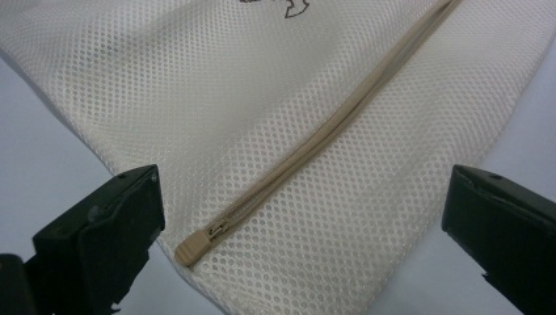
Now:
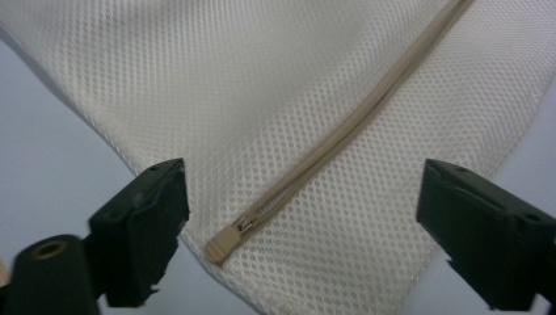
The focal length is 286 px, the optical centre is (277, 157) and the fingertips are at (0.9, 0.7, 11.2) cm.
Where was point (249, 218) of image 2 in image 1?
[219, 222]
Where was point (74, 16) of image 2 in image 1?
[72, 46]
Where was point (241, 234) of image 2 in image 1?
[211, 238]
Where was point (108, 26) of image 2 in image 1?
[102, 54]
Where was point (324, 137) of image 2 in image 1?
[297, 144]
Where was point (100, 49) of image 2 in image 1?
[95, 74]
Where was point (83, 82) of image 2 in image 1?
[79, 103]
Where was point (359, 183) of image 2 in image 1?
[332, 187]
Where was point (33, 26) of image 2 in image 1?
[38, 57]
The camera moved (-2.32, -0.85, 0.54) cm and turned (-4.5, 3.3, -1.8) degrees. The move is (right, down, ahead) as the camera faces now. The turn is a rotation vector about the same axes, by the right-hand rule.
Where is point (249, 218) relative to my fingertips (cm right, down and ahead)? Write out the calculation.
Match in image 1: (219, 222)
Lens distortion: small
Without the rotation = (219, 222) rotated by (4.5, -3.3, 1.8) degrees = (201, 197)
Parallax in x = 201 - 249 = -48 px
Pixels from centre = 201 - 277 = -76 px
Depth = (focal length * move right - pixels from centre * move ahead) / parallax = (286 * (-2.32) - (-76) * 0.54) / (-48) = (-663.52 - (-41.04)) / (-48) = -622.48 / (-48) = 13.0 cm
Right of the camera = (x - centre x) * depth / focal length = (249 - 277) * 13.0 / 286 = -1.3 cm
Down from the camera = (y - centre y) * depth / focal length = (218 - 157) * 13.0 / 286 = 2.8 cm
Offset = (right, down, depth) - fingertips = (-1.3, 2.8, 13.0) - (0.9, 0.7, 11.2) = (-2.2, 2.1, 1.8) cm
Is that point where the fingertips would close? no
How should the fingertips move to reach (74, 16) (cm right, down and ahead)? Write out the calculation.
Match in image 1: (72, 46)
Lens distortion: small
Without the rotation = (72, 46) rotated by (4.5, -3.3, 1.8) degrees = (42, 6)
Parallax in x = 42 - 74 = -32 px
Pixels from centre = 42 - 277 = -235 px
Depth = (focal length * move right - pixels from centre * move ahead) / parallax = (286 * (-2.32) - (-235) * 0.54) / (-32) = (-663.52 - (-126.9)) / (-32) = -536.62 / (-32) = 16.8 cm
Right of the camera: about -12.1 cm
Down from the camera: about -8.4 cm
Offset = (right, down, depth) - fingertips = (-12.1, -8.4, 16.8) - (0.9, 0.7, 11.2) = (-13.0, -9.1, 5.6) cm
Is that point where the fingertips would close? no
